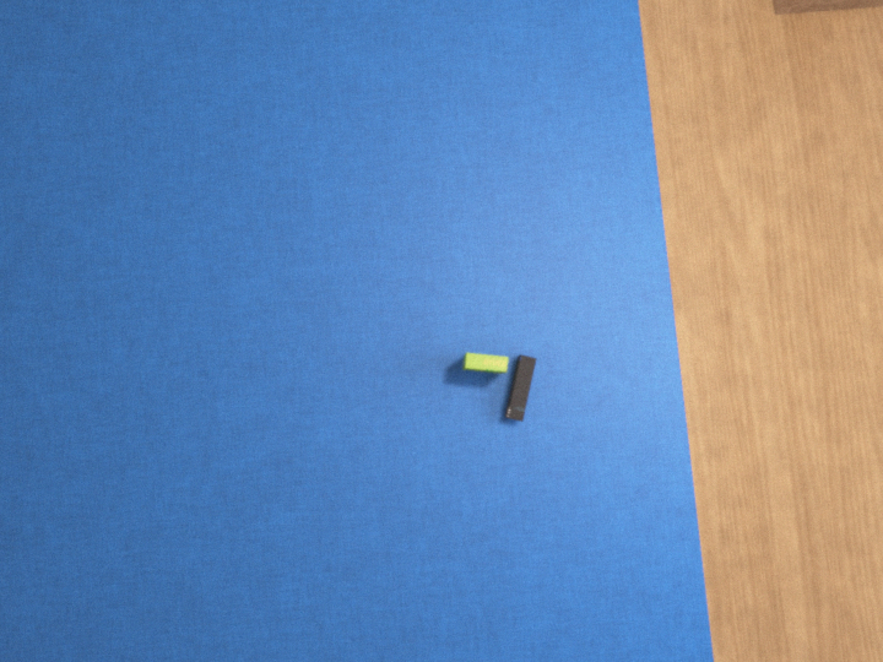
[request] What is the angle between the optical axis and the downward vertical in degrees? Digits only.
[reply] 5
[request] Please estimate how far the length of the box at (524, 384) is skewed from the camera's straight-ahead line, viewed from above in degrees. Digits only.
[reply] 11
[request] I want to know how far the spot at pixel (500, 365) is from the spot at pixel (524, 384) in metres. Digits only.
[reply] 0.05
